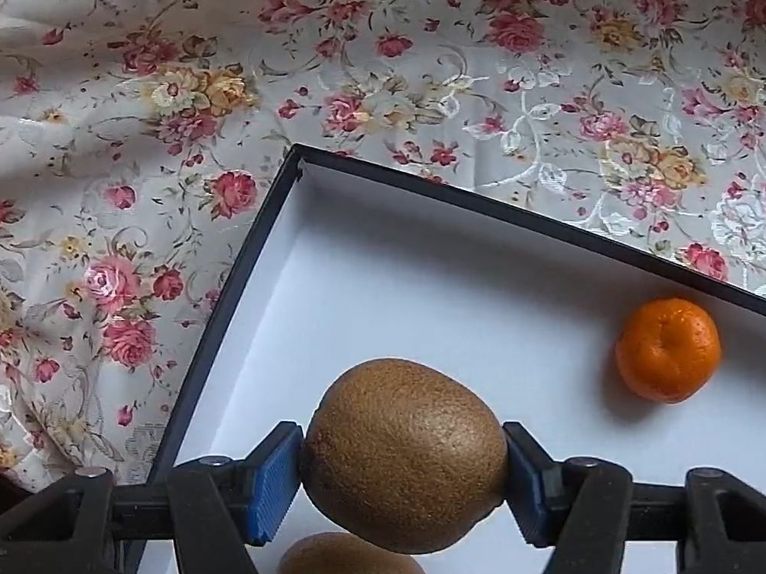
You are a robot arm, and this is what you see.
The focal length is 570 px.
Quick check: width of the brown kiwi located at (403, 460), in m?
0.048 m
Estimate depth: the shallow box. Give it in m.
0.250 m
Tell me: the mandarin or the brown kiwi located at (403, 460), which is nearer the camera?
the brown kiwi
